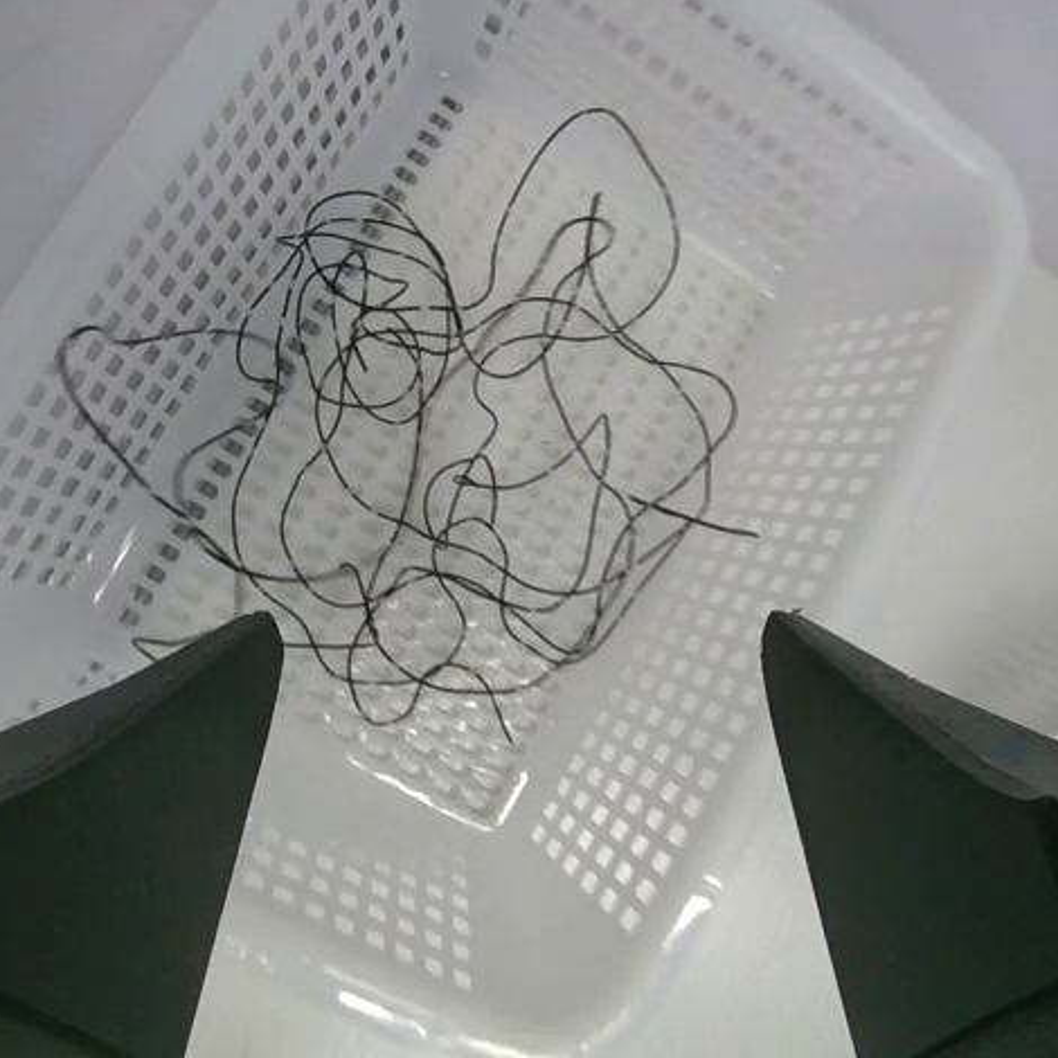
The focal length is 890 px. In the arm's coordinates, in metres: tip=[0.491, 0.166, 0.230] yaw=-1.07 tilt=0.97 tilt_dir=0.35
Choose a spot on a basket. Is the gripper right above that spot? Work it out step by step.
Basket: at (485, 890)
Where the gripper would land: (416, 607)
Error right in the picture ≈ 0.023 m
Error up in the picture ≈ -0.105 m
Picture right, in the arm's axes = (cos(yaw), sin(yaw)) = (cos(-1.07), sin(-1.07)) = (0.480, -0.877)
Picture up, in the arm's axes = (-sin(yaw), cos(yaw)) = (0.877, 0.480)
Move = error right × picture right + error up × picture up = 0.023 × (0.480, -0.877) + (-0.105) × (0.877, 0.480) = (-0.081, -0.071) m
Goal = tip + move = (0.491, 0.166) + (-0.081, -0.071) = (0.410, 0.095) m
Length of the move = √((-0.081)² + (-0.071)²) = 0.108 m
Lined up (within 0.02 m)? 0.108 ≥ 0.02, so no
